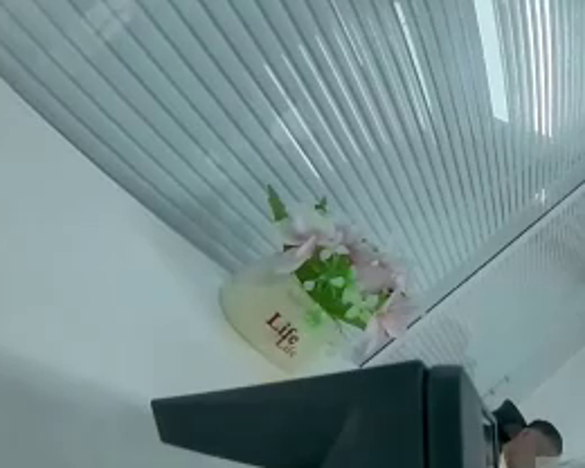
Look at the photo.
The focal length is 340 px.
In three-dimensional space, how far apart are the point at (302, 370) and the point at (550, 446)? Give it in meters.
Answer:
1.345
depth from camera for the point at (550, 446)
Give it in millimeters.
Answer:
928
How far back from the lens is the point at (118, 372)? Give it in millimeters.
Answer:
185
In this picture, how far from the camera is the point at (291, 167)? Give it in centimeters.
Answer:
45.7
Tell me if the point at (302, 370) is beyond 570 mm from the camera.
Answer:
no
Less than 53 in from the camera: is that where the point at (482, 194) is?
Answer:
yes
